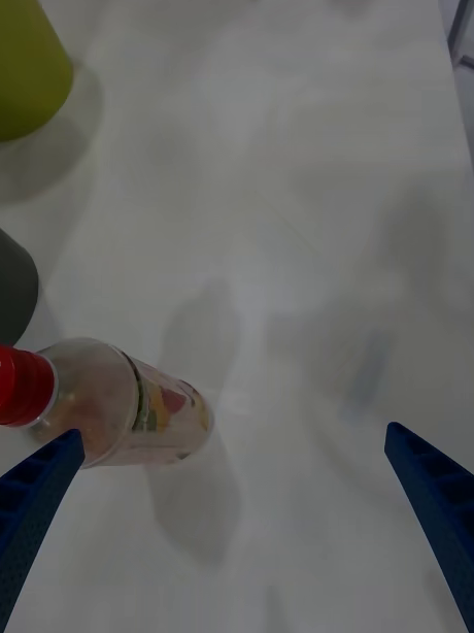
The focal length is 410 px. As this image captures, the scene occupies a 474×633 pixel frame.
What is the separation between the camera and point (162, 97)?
0.465m

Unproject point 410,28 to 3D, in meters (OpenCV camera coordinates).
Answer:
(0.179, -0.297, 0.418)

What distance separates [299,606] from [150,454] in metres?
0.162

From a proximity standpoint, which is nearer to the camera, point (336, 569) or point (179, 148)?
point (336, 569)

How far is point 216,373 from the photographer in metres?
0.351

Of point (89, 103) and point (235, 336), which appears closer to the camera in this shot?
point (235, 336)

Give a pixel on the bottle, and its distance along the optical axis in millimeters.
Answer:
[126,405], 201 millimeters

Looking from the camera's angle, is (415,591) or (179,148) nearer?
(415,591)

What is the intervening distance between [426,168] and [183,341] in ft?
0.885

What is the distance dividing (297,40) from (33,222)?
0.353 m

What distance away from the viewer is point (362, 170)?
1.247 feet

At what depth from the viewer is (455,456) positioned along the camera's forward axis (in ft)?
0.959

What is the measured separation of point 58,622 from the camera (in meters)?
0.318

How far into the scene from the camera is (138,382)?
0.704 feet

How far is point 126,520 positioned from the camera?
1.084 feet

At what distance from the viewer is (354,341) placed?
1.093 feet

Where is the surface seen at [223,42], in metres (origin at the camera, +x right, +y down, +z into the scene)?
(-0.016, -0.317, 0.470)

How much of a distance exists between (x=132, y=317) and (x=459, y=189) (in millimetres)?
317
